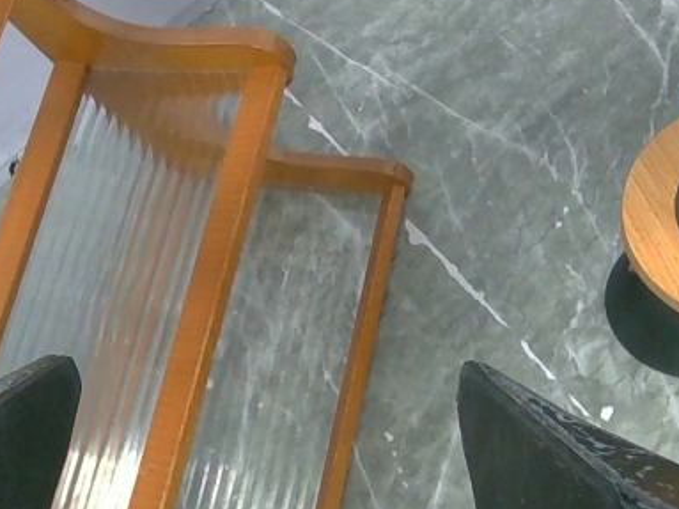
Tell me the distance between pixel (x=254, y=151) and the wooden rack at pixel (x=208, y=305).
A. 15 centimetres B. 4 centimetres C. 8 centimetres D. 28 centimetres
C
Find the depth of the wooden rack at pixel (x=208, y=305).
A. 77 centimetres B. 32 centimetres C. 50 centimetres
B
Can you tell how far pixel (x=178, y=204) is from the camera?
A. 17 centimetres B. 35 centimetres
B
Compute the norm of the vector from pixel (x=506, y=0) to pixel (x=454, y=158).
A. 6 centimetres B. 13 centimetres
B
What's the depth of pixel (x=454, y=158) in this frame?
A. 17 centimetres B. 29 centimetres C. 84 centimetres D. 49 centimetres
D
What's the range from the camera to pixel (x=628, y=328)?
A. 25 centimetres B. 40 centimetres
B
By what amount is pixel (x=506, y=0) deeper than pixel (x=254, y=151)?
A. 53 centimetres B. 26 centimetres C. 37 centimetres D. 18 centimetres
D
